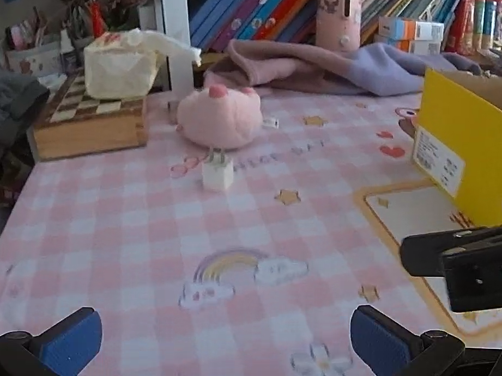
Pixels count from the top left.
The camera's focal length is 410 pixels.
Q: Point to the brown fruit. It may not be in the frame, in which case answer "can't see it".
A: can't see it
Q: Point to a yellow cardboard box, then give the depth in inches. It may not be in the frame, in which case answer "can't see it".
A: 483,141, 12.9 inches
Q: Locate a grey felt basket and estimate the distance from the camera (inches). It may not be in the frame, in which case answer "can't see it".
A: can't see it
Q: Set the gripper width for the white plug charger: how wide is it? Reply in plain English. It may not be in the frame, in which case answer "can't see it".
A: The real width of the white plug charger is roughly 1.3 inches.
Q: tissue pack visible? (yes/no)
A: Yes.
